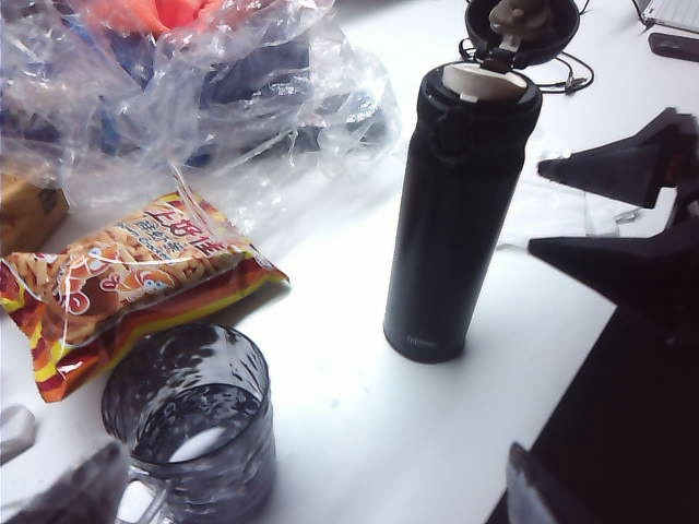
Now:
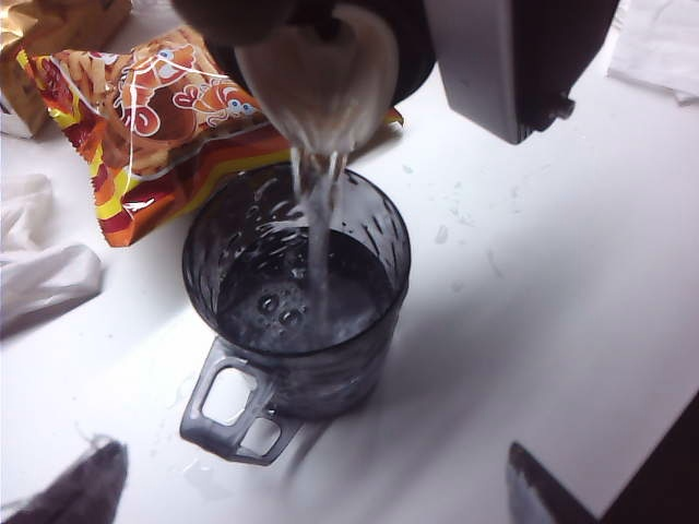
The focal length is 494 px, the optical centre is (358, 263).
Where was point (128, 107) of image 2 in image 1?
[64, 294]
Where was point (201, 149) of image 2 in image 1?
[122, 319]
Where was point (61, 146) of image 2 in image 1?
[6, 328]
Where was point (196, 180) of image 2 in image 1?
[117, 343]
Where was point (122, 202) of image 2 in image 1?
[57, 366]
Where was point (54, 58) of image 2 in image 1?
[5, 260]
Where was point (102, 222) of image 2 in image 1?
[39, 383]
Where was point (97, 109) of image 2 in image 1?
[39, 297]
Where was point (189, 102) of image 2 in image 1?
[113, 285]
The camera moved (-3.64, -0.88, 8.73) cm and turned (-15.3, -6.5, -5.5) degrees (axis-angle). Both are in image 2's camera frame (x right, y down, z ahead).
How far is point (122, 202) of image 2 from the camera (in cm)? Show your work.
Same point in image 1: (57, 366)
Lens distortion: small
Without the rotation = (57, 366) rotated by (15.3, 6.5, 5.5) degrees = (131, 206)
Parallax in x = 131 − 122 = 9 px, too small to triangulate
Depth by eye ≈ 23.0 cm
